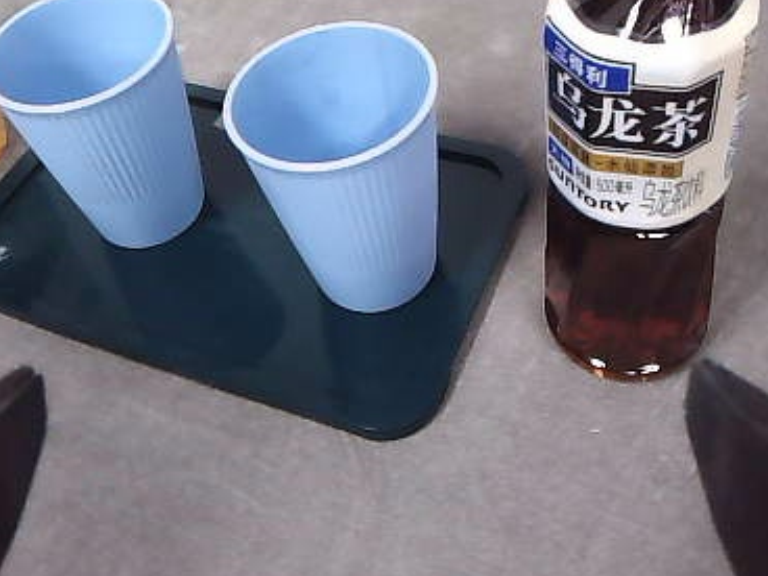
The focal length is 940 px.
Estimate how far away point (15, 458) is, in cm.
11.4
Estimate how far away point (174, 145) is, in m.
0.424
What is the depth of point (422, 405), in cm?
37.6
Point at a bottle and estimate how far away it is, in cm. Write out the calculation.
Position in the image: (652, 24)
Edge pixels: (547, 96), (738, 125)
Size in the image = sqrt((738 - 547)^2 + (125 - 96)^2) = 193 px
Actual size: about 5.6 cm
Depth = focal length * actual size / size in the image = 940 * 5.6 / 193 = 27.3 cm
